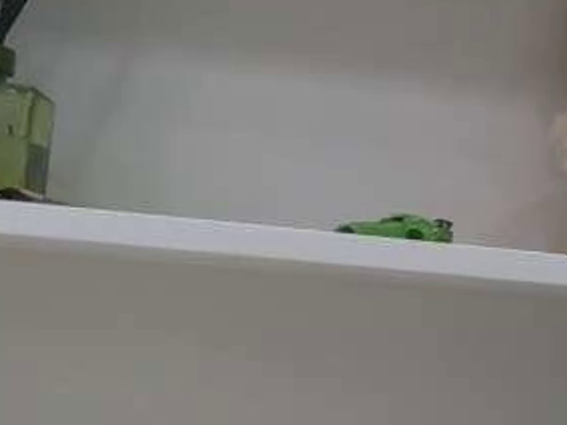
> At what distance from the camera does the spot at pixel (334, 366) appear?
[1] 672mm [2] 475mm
1
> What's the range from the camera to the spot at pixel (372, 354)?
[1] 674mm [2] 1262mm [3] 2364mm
1
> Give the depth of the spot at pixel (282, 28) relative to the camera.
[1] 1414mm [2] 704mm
2
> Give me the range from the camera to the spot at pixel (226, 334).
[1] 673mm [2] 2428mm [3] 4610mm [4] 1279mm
1
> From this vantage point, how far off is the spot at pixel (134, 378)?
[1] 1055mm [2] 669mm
2
